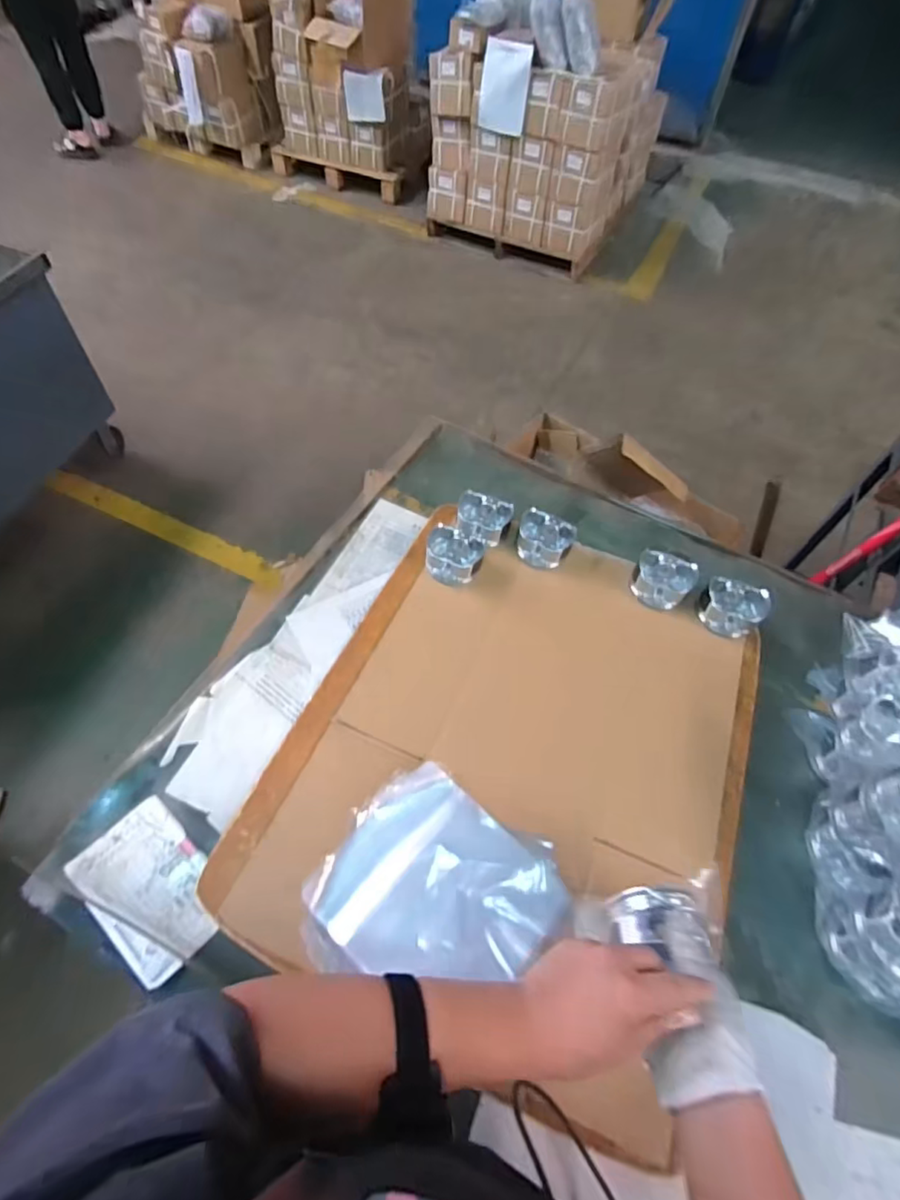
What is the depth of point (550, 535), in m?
0.808
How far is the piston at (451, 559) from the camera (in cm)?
80.5
